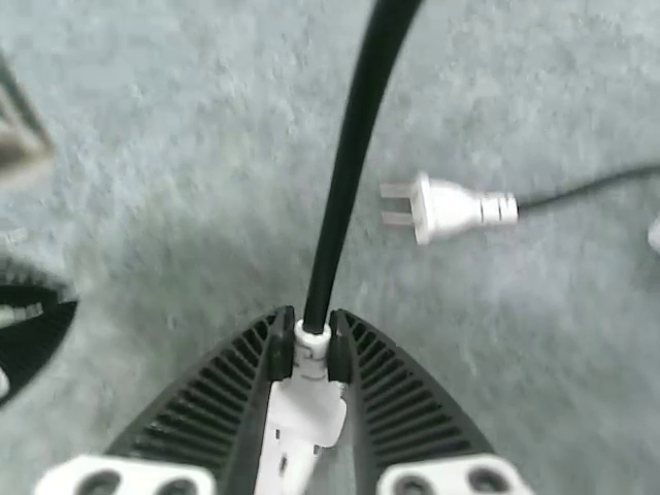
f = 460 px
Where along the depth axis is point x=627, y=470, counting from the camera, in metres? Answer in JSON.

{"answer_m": 0.158}

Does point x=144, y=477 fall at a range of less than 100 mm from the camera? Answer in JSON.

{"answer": true}

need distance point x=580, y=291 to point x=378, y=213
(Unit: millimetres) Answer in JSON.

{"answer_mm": 80}

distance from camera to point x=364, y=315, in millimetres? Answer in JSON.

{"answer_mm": 177}

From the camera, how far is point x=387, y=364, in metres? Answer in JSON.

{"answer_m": 0.104}

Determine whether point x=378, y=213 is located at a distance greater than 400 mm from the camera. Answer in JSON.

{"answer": false}

